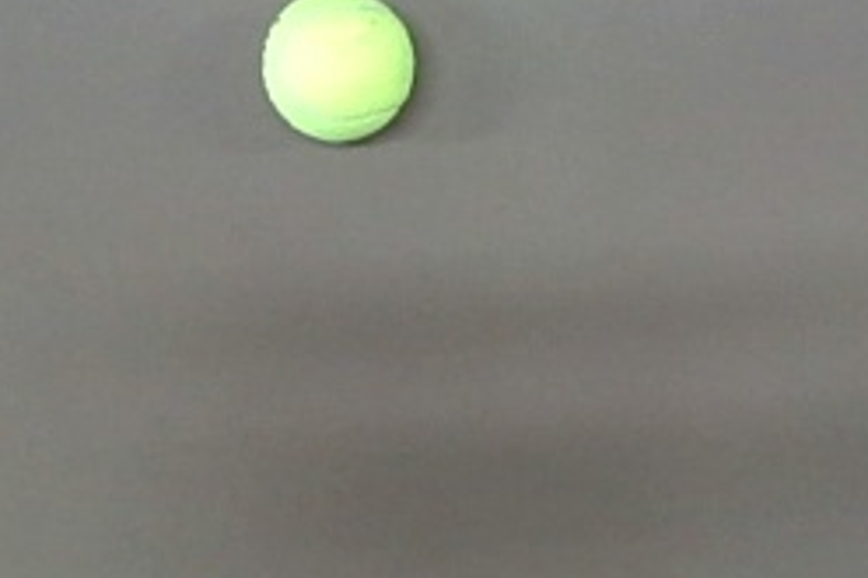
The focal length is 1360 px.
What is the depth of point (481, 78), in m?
0.626
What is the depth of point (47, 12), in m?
0.629
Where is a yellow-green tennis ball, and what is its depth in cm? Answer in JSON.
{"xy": [341, 50], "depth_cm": 57.9}
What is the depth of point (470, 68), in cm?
62.5
